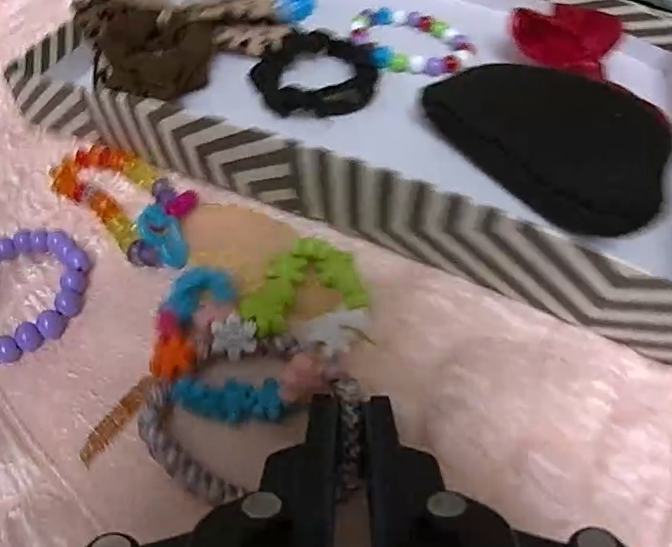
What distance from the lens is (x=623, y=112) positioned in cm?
14.6

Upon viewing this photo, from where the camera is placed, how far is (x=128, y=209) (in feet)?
0.58

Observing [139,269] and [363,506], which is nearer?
[363,506]

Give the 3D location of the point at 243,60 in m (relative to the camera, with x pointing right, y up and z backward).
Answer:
(-0.049, 0.113, -0.237)

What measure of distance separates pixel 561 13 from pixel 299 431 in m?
0.26

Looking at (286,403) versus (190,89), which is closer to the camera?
(286,403)

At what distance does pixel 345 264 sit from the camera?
15.2 centimetres

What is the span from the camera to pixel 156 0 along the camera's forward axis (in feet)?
0.73

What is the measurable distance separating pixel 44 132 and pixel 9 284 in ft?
0.33

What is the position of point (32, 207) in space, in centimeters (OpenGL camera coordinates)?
(-13.2, 3.0, -17.9)

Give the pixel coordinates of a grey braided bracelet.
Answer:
(181, 457)

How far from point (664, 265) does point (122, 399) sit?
7.70 inches

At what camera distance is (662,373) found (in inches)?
5.17

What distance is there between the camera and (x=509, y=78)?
17.2 centimetres

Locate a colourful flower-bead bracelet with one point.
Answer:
[237, 345]

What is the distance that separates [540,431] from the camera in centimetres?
12.2

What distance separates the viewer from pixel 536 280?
13.6cm

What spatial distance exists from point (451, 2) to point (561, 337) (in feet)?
0.80

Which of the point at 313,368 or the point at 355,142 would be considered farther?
the point at 355,142
